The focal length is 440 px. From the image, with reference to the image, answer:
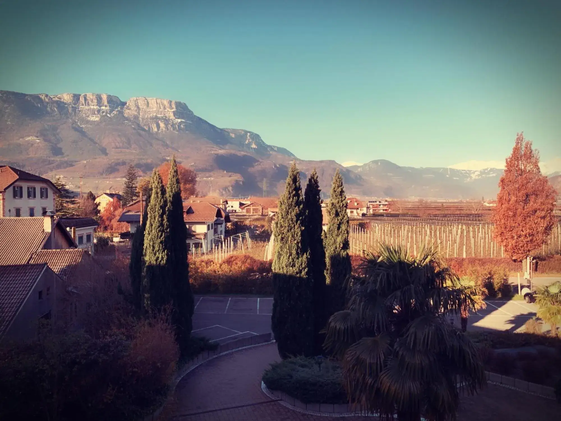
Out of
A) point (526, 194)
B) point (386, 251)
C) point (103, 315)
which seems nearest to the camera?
point (386, 251)

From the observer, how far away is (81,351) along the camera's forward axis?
8906mm

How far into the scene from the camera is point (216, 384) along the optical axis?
12.7m

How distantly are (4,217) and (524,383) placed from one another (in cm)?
2804

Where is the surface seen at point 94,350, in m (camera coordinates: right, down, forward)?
(-3.91, 2.94, 9.23)

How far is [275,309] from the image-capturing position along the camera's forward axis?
13742mm

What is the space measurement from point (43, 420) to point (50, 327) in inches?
89.1

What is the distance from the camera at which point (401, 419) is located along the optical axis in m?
7.55

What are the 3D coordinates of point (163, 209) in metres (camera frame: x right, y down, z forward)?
(-3.78, -0.02, 14.20)

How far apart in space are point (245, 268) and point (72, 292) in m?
11.5

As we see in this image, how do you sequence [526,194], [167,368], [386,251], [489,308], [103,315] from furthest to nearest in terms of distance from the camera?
[526,194] > [489,308] > [103,315] > [167,368] > [386,251]

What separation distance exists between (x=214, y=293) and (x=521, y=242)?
19635 mm

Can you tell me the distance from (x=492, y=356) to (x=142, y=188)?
61.6 metres

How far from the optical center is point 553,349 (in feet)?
45.5

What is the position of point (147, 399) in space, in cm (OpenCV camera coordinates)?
(-300, 428, 990)

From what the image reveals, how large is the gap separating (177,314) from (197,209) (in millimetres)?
29330

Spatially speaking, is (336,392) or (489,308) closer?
(336,392)

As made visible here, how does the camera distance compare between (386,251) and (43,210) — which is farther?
(43,210)

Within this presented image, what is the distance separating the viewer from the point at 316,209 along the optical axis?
48.0ft

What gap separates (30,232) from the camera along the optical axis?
21.3 meters

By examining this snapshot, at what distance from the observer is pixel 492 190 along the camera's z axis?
139 feet

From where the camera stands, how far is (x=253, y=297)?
2580cm

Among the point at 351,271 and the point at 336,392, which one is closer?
the point at 336,392
